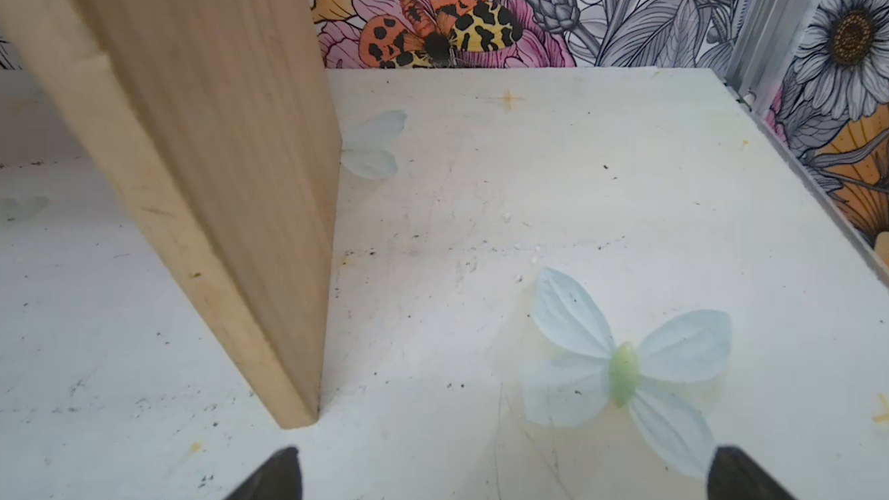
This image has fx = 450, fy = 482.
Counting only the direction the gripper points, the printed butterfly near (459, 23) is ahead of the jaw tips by 387 millimetres.
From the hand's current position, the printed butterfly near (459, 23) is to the left.
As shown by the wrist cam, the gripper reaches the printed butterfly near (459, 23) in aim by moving up.
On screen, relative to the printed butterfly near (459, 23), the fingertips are lower.
